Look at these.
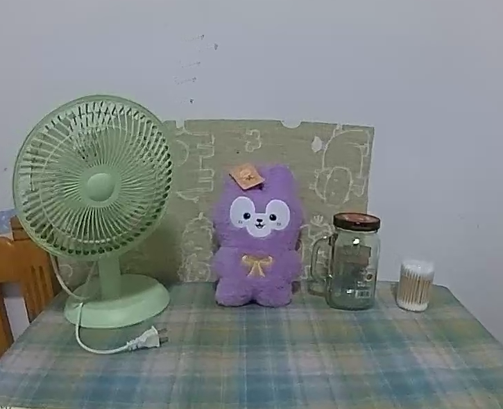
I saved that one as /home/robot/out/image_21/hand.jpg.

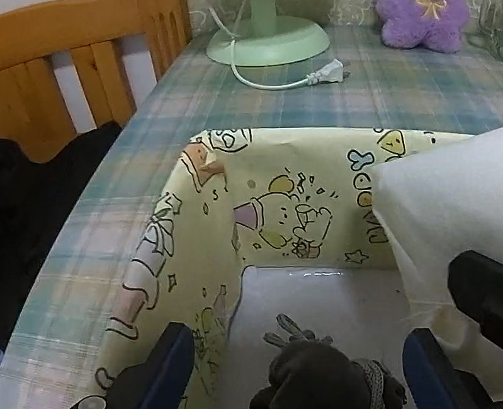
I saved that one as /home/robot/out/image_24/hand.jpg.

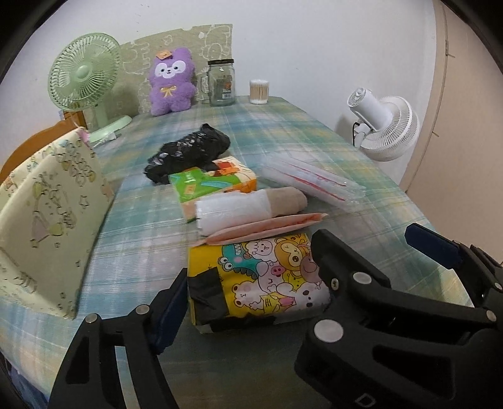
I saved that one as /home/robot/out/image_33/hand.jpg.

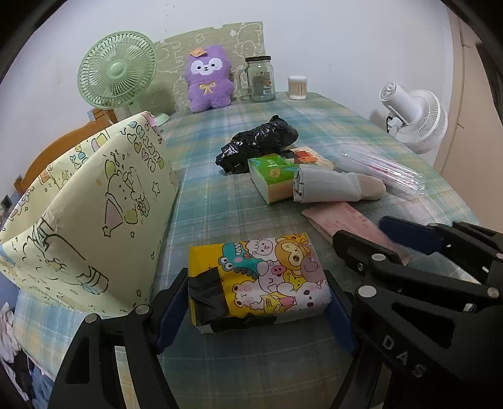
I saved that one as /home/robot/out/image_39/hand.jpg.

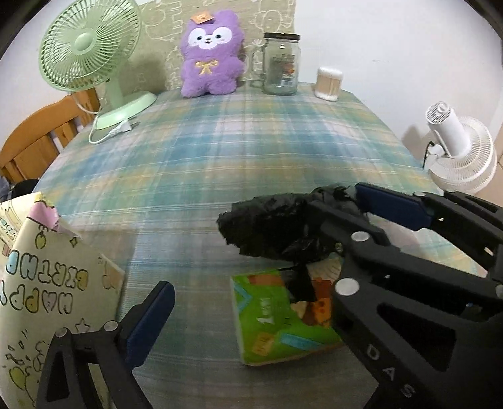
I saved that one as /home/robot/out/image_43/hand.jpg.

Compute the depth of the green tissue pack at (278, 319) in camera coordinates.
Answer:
Somewhere near 9.6 centimetres.
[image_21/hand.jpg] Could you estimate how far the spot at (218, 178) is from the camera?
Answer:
Depth: 71.5 centimetres.
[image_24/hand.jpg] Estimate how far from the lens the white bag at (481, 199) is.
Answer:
I'd estimate 9.7 centimetres.
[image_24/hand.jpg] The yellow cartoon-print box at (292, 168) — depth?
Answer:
Estimated at 17.2 centimetres.
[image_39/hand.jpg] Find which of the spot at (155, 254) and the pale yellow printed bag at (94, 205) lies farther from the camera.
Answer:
I'd go with the spot at (155, 254).
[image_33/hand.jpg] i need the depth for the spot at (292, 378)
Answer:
Approximately 8.1 centimetres.
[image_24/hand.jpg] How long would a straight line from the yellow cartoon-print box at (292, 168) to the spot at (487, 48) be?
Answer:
It comes to 51.7 centimetres.
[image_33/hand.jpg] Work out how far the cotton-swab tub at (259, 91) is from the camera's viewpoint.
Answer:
It's about 45.6 centimetres away.
